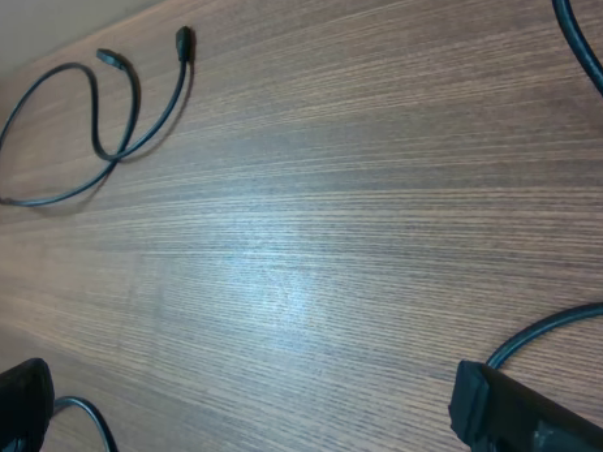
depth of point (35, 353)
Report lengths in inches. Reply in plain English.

Looking through the camera, point (35, 353) is about 15.7 in away.

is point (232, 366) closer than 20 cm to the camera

no

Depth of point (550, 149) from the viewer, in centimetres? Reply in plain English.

In camera coordinates, point (550, 149) has a depth of 22.1 cm.

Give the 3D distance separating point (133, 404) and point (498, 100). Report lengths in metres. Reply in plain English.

The distance from point (133, 404) to point (498, 100) is 0.323 m.

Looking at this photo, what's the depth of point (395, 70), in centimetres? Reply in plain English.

Measured from the camera, point (395, 70) is 27.7 cm away.

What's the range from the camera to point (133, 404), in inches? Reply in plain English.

The range from the camera to point (133, 404) is 12.4 in.

